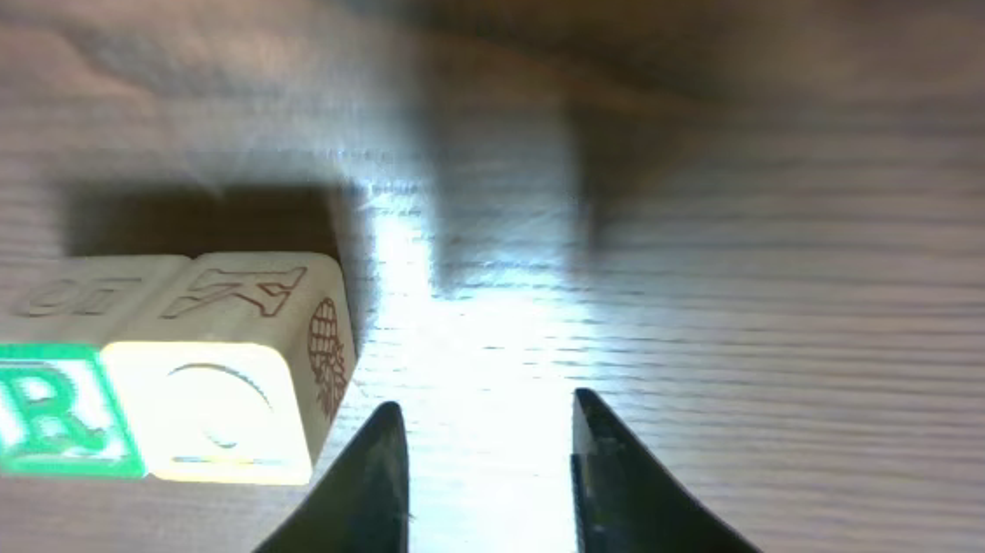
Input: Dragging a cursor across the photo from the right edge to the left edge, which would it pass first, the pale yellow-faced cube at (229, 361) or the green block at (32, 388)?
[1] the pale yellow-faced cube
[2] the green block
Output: 1
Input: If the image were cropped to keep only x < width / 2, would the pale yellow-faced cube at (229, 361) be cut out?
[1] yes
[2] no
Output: 2
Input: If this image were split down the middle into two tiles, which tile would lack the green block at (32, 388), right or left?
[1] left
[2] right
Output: 2
